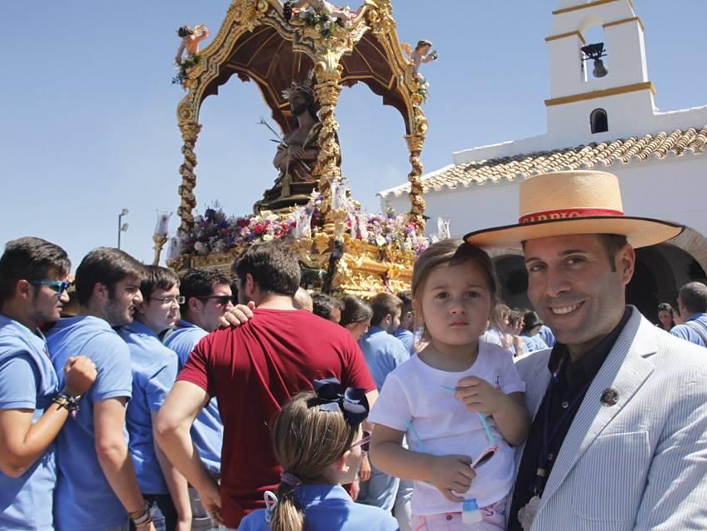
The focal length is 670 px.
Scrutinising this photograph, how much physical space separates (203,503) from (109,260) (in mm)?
1202

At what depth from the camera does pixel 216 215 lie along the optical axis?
854 centimetres

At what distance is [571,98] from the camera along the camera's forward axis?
22053 mm

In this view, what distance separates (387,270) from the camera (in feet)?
27.4

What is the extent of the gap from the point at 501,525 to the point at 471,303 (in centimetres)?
68

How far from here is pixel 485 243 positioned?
2.22 m

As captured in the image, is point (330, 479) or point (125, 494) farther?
point (125, 494)

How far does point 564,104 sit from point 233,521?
21863 mm

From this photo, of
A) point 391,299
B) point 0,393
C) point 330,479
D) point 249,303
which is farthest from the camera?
point 391,299

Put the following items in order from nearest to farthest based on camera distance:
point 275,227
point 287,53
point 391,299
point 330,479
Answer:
1. point 330,479
2. point 391,299
3. point 275,227
4. point 287,53

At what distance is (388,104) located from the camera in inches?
390

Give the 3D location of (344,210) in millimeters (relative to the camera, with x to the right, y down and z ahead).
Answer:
(-103, -625, 7624)

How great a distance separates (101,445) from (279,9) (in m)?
6.59

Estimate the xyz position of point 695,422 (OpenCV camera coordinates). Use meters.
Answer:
(0.82, 0.38, 1.59)

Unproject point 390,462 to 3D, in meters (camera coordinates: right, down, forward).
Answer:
(0.11, 0.60, 2.04)

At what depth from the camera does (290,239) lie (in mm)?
7593

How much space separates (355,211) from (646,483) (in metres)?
6.52

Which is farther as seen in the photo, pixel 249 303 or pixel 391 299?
pixel 391 299

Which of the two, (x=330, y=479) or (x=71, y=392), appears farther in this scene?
(x=71, y=392)

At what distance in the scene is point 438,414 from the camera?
207 cm

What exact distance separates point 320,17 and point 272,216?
2.35 m

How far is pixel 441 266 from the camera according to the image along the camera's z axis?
221 centimetres

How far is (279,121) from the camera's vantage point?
1001cm
